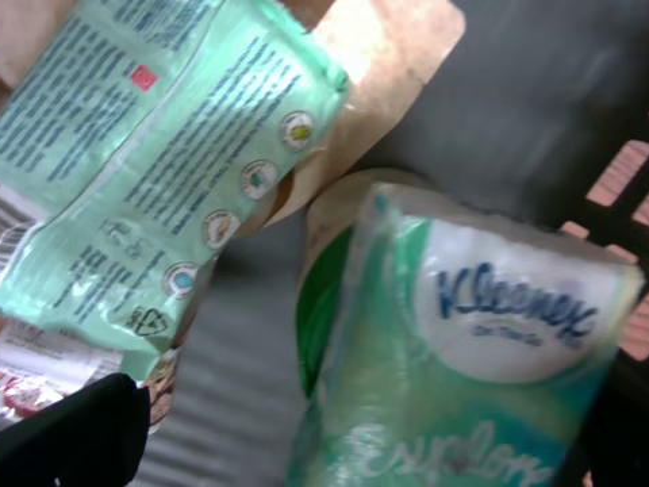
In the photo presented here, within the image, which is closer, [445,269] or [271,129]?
[445,269]

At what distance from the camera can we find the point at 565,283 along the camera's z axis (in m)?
0.076

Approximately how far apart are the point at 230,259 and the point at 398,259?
5.19 inches

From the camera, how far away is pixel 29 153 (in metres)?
0.124

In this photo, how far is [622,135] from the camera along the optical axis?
0.167 meters

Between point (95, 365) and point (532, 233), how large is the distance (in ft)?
0.524

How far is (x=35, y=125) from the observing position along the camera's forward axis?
0.405 ft

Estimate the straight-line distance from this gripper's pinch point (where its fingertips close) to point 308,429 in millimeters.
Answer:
10

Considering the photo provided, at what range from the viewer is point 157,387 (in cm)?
19.1

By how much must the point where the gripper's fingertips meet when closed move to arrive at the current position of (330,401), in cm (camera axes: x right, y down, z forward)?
(-0.4, -0.4, -1.3)

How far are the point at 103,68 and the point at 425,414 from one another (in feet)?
0.403

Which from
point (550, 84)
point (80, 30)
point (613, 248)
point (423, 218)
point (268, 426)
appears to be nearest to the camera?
point (423, 218)

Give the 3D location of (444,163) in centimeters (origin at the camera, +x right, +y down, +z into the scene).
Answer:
(5.1, -3.4, 18.4)

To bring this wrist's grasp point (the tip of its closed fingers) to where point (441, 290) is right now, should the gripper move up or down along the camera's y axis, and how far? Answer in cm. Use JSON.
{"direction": "up", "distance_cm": 2.6}

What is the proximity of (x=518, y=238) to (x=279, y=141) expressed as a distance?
9.0 cm

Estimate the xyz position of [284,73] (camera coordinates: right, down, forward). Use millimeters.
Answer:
(-13, -54, 141)

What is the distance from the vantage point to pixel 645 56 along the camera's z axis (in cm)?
16.2

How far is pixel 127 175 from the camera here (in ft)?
0.431

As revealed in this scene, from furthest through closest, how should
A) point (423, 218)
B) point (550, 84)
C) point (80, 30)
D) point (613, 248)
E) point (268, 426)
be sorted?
point (268, 426), point (550, 84), point (613, 248), point (80, 30), point (423, 218)

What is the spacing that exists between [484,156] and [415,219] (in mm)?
128

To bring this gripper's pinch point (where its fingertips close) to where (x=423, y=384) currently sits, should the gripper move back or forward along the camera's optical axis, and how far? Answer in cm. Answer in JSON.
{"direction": "back", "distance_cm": 1.7}

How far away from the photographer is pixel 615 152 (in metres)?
0.167

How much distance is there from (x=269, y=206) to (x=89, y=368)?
0.091m

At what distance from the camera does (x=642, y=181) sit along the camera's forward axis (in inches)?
5.90

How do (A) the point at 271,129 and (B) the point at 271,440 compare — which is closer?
(A) the point at 271,129

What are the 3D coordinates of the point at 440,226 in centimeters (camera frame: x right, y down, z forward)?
(1.9, -0.3, 7.3)

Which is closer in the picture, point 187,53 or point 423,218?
point 423,218
